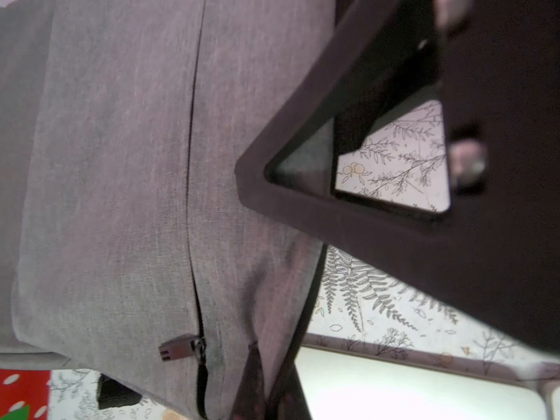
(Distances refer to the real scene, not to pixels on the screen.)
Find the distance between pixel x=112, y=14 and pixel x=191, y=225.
roughly 6.7 in
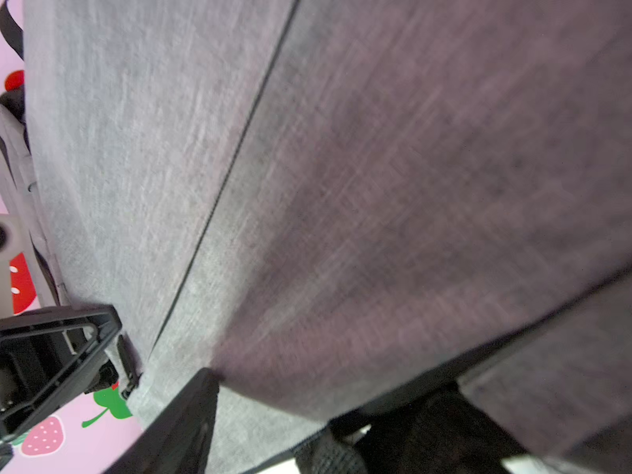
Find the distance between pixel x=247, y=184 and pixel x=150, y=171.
roughly 1.7 in
